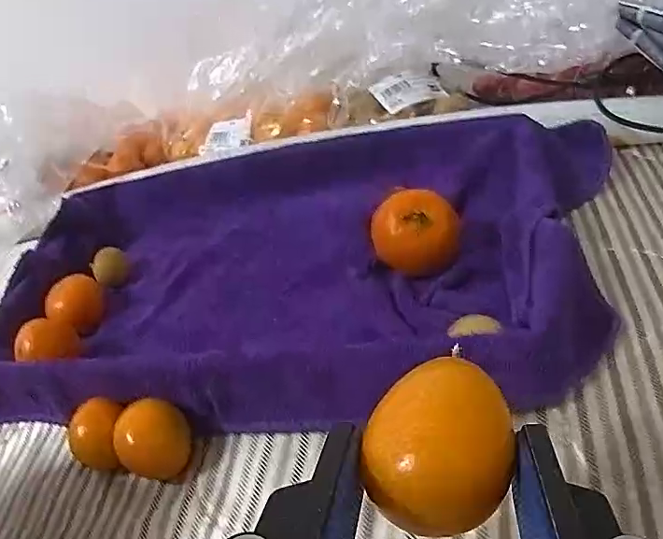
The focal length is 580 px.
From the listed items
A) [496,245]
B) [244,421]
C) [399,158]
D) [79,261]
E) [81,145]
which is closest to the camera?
[244,421]

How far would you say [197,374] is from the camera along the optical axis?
230mm

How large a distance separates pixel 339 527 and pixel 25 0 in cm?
68.2

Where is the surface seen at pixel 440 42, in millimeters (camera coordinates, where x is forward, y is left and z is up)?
(402, -76, 171)

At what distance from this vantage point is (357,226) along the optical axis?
339 millimetres

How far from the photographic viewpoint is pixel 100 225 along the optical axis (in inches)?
16.43

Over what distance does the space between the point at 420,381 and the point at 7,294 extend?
13.13 inches

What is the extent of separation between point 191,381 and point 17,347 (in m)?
0.13

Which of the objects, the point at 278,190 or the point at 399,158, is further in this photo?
the point at 278,190

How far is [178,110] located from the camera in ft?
1.84

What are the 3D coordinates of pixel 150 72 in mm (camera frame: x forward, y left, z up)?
(574, 200, 209)

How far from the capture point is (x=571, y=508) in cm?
8.2

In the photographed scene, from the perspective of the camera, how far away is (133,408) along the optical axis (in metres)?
0.23

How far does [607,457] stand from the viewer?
0.18 m

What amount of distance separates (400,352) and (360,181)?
19.8cm

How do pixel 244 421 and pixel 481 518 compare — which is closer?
pixel 481 518

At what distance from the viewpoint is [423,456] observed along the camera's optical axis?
103 millimetres

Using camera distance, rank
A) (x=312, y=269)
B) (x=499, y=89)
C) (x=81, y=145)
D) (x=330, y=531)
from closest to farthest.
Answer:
(x=330, y=531) < (x=312, y=269) < (x=499, y=89) < (x=81, y=145)

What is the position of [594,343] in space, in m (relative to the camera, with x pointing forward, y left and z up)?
(0.207, -0.102, -0.029)

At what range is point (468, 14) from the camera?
0.42 m

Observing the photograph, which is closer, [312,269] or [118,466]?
[118,466]

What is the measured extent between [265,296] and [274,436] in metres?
0.10

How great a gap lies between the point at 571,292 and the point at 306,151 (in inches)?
9.24
